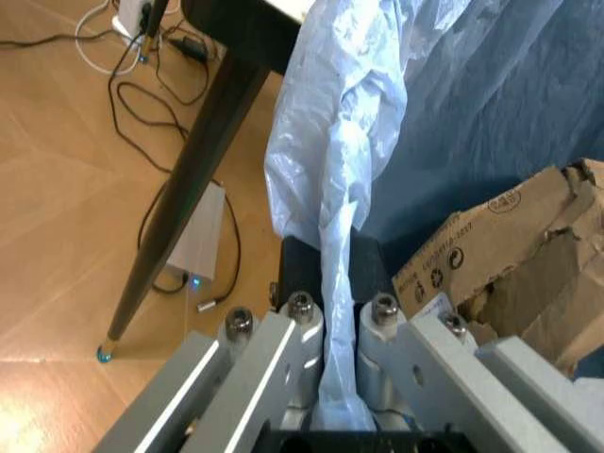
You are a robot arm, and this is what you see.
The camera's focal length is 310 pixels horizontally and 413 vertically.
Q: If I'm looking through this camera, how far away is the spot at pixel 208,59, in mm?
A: 1231 mm
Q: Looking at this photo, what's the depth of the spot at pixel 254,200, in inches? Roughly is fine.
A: 44 in
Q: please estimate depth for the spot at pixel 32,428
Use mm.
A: 597 mm
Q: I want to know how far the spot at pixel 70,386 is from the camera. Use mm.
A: 649 mm
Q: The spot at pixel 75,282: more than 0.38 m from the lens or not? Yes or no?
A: yes
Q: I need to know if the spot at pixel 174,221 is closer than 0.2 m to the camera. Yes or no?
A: no
